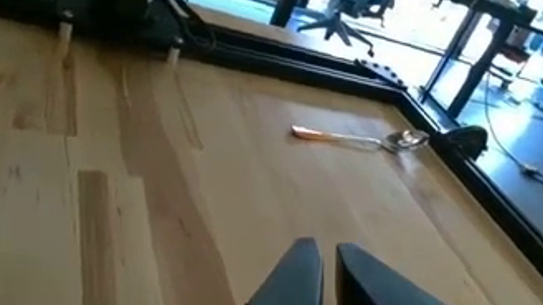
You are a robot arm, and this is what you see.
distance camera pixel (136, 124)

about 44.5 cm

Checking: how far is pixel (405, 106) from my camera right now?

about 70.6 cm

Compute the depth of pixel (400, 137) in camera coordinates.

about 61.3 cm

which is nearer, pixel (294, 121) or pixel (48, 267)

pixel (48, 267)

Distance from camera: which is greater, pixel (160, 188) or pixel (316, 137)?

pixel (316, 137)

